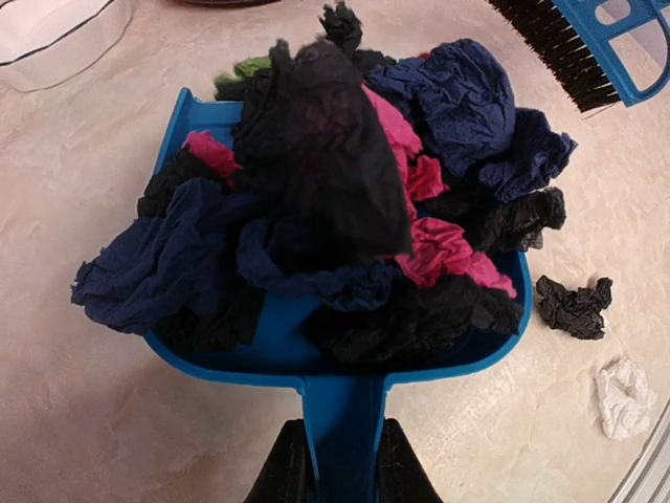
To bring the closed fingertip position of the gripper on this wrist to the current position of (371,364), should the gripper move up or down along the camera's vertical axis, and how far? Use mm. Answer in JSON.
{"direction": "up", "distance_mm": 21}

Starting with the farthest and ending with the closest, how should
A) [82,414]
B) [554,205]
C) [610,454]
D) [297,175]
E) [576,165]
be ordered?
1. [576,165]
2. [610,454]
3. [82,414]
4. [554,205]
5. [297,175]

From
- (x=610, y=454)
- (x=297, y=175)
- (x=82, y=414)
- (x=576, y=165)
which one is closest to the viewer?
(x=297, y=175)

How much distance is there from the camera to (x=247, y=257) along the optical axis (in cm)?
7.5

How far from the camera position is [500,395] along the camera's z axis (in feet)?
0.550

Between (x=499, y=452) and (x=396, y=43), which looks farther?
(x=396, y=43)

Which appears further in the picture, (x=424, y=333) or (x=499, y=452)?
(x=499, y=452)

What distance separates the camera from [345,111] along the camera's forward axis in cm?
6.1

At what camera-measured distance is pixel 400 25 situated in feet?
0.813

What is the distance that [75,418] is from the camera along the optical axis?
13.8 cm

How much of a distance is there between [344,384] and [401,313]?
2.1cm

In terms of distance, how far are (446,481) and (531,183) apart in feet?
0.471

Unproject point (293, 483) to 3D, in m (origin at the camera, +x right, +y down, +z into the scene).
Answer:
(-0.008, 0.045, 0.062)

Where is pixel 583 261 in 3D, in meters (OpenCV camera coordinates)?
(0.158, 0.006, 0.201)

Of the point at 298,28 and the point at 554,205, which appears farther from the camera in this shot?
the point at 298,28

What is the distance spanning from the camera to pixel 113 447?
0.137m

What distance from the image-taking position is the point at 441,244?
3.44 inches

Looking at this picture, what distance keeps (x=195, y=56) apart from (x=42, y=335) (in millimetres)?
197

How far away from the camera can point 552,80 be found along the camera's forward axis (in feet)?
0.839

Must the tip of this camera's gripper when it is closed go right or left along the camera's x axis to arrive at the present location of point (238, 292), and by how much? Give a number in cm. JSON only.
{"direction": "left", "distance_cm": 2.6}

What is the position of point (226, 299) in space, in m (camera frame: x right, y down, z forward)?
(-0.028, 0.012, 0.091)

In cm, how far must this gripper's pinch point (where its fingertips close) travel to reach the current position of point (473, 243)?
6.5

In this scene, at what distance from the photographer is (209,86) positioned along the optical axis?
0.678 ft

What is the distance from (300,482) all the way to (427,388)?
0.380 feet

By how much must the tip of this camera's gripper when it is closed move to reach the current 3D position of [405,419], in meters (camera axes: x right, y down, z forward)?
(0.031, 0.028, 0.065)

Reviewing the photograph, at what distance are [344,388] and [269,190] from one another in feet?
0.155

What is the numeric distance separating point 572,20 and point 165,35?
0.860 ft
